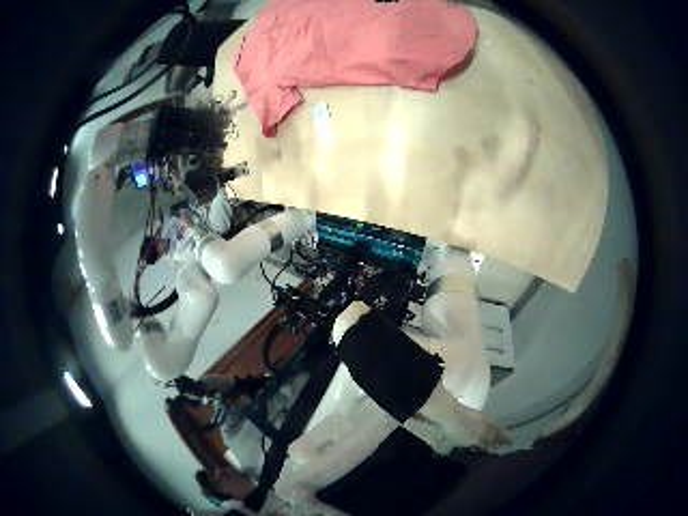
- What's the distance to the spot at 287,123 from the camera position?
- Approximately 32.4 cm.
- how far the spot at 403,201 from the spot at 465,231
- ~13.3 cm
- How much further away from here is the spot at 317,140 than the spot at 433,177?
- 7.4 cm behind.
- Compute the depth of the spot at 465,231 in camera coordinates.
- Roughly 25.3 cm.
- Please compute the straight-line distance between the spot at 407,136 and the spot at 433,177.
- They're about 8.4 cm apart.
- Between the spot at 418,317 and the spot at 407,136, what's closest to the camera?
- That would be the spot at 407,136.
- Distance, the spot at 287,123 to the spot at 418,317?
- Roughly 166.7 cm.
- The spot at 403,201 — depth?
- 29.3 cm or so.
